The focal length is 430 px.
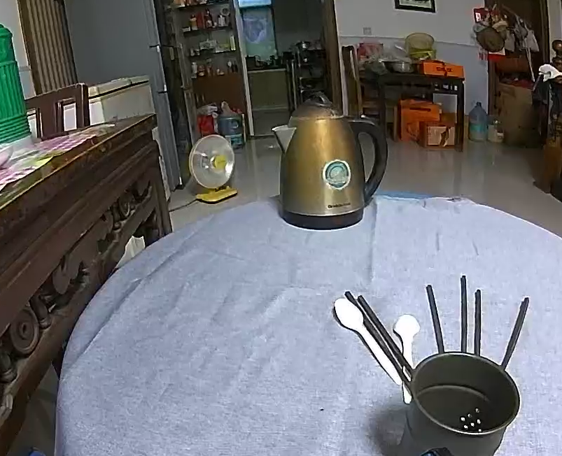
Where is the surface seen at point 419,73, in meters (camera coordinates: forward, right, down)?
(3.907, 1.365, -1.574)

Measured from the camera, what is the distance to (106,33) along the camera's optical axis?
2639 millimetres

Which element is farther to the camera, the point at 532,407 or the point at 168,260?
the point at 168,260

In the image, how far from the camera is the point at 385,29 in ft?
14.412

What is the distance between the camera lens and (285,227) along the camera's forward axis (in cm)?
78.9

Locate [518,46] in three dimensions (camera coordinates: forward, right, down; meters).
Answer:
(4.415, 2.938, -2.408)

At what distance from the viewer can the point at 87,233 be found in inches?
24.43

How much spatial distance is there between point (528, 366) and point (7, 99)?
3.295 ft

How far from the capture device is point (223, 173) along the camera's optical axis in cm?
281.5

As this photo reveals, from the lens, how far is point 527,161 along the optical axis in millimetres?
3822

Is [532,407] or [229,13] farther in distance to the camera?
[229,13]

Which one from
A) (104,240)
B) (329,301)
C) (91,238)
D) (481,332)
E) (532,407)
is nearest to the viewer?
(532,407)

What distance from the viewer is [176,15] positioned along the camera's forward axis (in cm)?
415.1

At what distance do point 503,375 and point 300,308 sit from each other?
1.002ft

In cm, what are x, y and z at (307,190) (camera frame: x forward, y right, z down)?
(75.9, 4.7, -6.7)

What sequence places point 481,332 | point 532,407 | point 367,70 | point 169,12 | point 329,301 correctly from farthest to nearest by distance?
point 367,70
point 169,12
point 329,301
point 481,332
point 532,407

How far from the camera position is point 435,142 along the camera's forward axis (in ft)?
13.756

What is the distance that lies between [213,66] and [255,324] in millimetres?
4537

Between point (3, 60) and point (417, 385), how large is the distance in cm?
92.5

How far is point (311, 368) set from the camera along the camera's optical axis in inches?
17.19

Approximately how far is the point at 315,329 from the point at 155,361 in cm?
19.1

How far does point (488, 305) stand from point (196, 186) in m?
2.830

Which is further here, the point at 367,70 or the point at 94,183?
the point at 367,70
